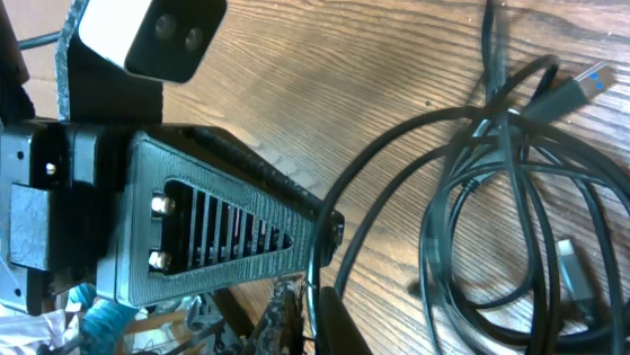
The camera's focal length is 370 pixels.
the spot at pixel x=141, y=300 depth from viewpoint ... 5.3 inches.
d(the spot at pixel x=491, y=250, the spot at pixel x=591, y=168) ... 2.7 inches.
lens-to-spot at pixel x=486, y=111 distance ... 8.2 inches.
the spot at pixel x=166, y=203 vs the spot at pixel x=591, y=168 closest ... The spot at pixel x=166, y=203.
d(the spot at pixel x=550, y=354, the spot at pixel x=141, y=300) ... 7.6 inches.
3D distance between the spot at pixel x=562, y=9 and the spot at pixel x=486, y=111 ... 2.4 inches.
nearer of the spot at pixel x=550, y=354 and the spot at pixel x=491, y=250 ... The spot at pixel x=550, y=354.
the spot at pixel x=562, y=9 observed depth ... 7.0 inches.
